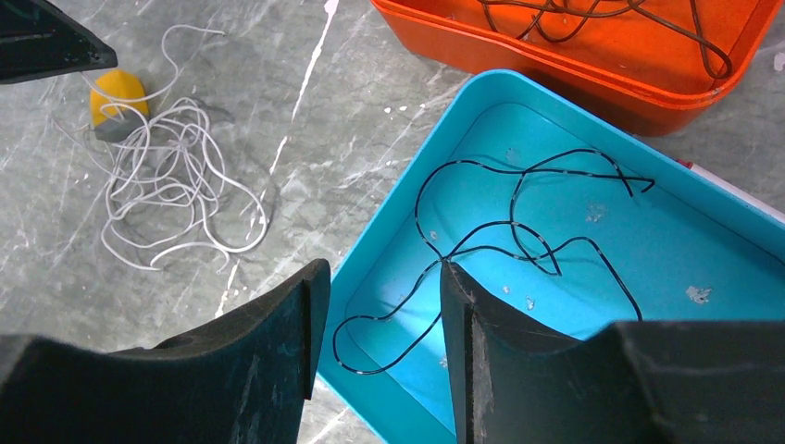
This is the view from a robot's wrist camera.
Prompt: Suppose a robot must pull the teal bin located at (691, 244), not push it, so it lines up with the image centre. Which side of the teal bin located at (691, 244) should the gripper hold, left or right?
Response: Left

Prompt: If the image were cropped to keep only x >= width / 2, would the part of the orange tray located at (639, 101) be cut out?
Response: No

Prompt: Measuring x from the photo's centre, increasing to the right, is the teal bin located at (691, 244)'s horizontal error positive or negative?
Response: Positive

